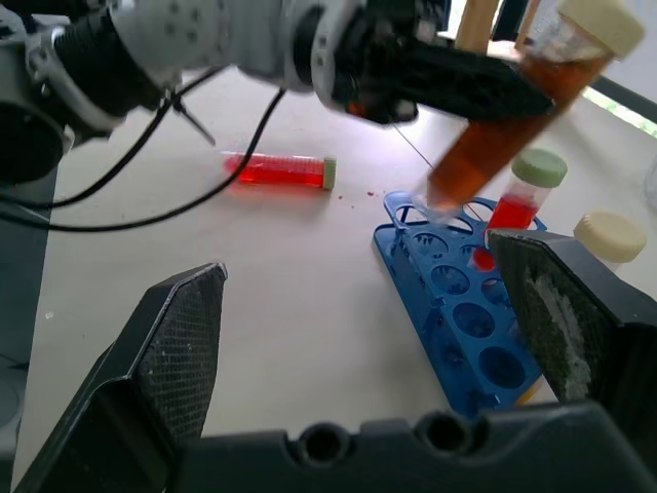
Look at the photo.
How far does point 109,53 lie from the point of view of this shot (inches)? 8.1
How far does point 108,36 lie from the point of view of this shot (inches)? 8.1
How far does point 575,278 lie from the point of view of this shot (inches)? 2.7
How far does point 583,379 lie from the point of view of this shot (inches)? 2.6
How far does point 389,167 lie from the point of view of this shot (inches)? 18.3
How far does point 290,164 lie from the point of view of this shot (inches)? 15.2
